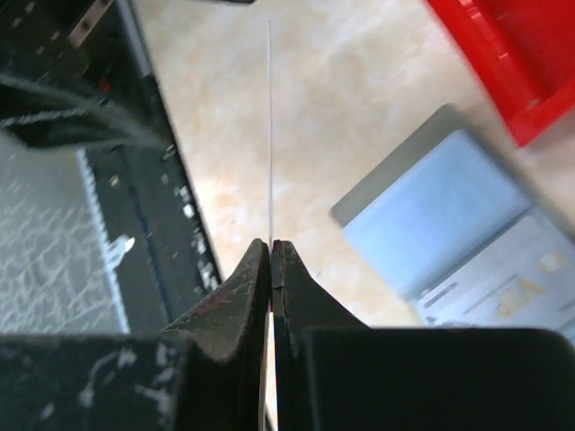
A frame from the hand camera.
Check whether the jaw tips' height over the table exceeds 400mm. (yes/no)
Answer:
no
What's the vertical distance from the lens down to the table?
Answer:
roughly 294mm
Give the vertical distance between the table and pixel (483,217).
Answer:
roughly 16mm
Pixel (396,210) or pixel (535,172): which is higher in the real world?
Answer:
pixel (396,210)
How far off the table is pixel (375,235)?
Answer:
roughly 26mm
